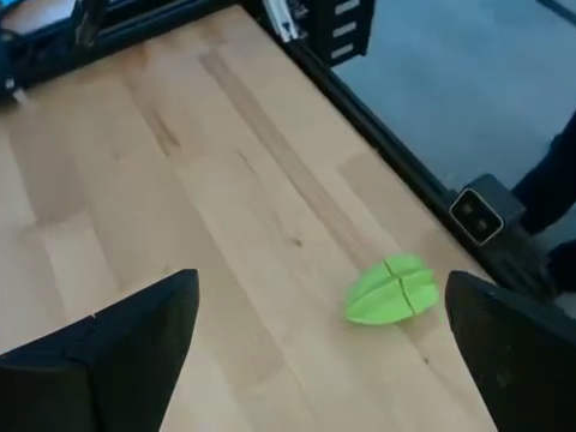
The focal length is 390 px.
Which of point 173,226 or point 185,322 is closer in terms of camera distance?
point 185,322

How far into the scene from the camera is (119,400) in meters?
0.068

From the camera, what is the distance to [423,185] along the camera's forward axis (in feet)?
1.274

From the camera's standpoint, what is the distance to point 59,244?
37.8 cm

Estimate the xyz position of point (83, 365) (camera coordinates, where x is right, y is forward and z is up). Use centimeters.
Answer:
(-3.1, 5.9, -2.3)

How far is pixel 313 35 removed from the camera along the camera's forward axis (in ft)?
1.970

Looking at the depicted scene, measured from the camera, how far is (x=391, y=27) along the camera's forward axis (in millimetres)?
1643

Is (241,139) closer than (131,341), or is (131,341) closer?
(131,341)

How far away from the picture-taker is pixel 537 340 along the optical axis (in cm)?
7.0

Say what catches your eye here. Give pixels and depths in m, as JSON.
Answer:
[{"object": "green fruit", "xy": [391, 289], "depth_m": 0.305}]

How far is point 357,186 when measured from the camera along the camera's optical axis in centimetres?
40.2

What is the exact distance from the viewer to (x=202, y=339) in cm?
33.0

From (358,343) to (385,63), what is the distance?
144.0cm

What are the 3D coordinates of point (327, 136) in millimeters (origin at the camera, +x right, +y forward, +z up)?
(44, 437, 89)

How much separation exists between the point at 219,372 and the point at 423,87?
4.663ft

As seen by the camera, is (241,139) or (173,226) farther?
(241,139)

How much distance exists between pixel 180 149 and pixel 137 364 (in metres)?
0.386

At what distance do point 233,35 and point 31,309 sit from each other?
1.348 feet
